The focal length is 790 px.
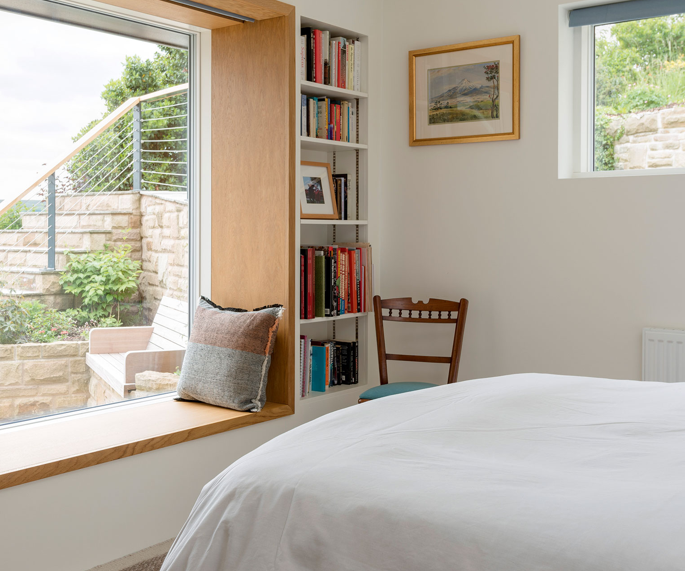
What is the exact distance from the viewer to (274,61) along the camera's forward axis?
138 inches

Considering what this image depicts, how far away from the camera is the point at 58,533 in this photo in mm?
2630

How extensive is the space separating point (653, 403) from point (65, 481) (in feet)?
5.99

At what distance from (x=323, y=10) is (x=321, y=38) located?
134mm

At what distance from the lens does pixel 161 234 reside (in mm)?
3623

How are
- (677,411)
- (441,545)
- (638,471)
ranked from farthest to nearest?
(677,411), (638,471), (441,545)

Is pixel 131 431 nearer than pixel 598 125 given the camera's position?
Yes

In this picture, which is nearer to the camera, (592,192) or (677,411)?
(677,411)

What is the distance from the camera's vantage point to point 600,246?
3571mm

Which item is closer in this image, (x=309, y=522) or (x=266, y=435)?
(x=309, y=522)

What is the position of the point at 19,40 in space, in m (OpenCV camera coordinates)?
(-1.26, -0.96, 2.96)

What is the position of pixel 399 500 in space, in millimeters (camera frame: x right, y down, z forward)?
(99, 381, 1462)

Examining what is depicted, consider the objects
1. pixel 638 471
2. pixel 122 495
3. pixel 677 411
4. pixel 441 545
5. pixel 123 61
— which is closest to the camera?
pixel 441 545

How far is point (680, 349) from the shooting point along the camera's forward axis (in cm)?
338

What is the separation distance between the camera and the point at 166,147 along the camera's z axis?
3625 mm

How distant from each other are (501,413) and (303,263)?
181 cm

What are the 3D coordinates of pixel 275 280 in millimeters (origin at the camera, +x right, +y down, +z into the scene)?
(-304, -26, 3576)

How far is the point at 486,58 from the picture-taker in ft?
12.5

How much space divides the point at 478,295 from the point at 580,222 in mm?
592

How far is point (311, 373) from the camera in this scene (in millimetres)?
3857

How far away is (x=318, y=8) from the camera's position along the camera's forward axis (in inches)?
144

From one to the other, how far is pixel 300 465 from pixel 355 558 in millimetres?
261

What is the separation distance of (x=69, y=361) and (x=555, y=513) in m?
2.38
